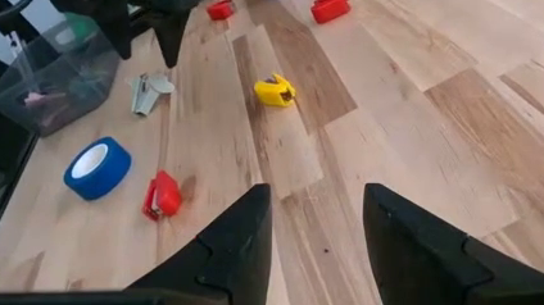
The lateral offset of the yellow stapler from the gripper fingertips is 1.9 cm left.
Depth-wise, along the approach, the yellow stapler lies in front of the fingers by 25.0 cm.
